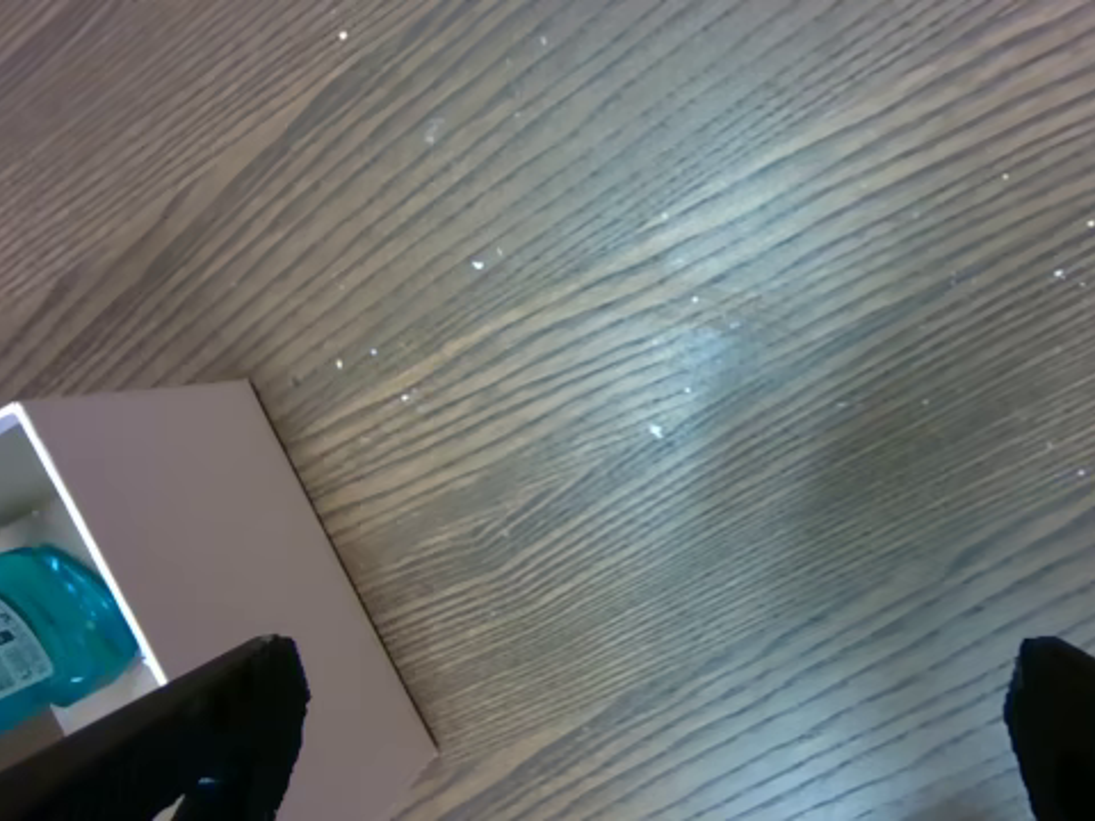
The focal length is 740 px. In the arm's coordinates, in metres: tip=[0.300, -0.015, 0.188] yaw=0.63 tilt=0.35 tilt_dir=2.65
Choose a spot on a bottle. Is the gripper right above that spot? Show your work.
Bottle: pixel (26, 630)
Spot straight below the gripper: (729, 442)
Offset right in the picture ≈ -0.294 m
Offset up in the picture ≈ -0.085 m
Picture right, in the arm's axes = (cos(yaw), sin(yaw)) = (cos(0.63), sin(0.63)) = (0.808, 0.589)
Picture up, in the arm's axes = (-sin(yaw), cos(yaw)) = (-0.589, 0.808)
Move = offset right × picture right + offset up × picture up = -0.294 × (0.808, 0.589) + (-0.085) × (-0.589, 0.808) = (-0.187, -0.242) m
New position = tip + move = (0.300, -0.015) + (-0.187, -0.242) = (0.113, -0.257) m
Length of the move = √((-0.187)² + (-0.242)²) = 0.306 m
Lined up (within 0.02 m)? 0.306 ≥ 0.02, so no
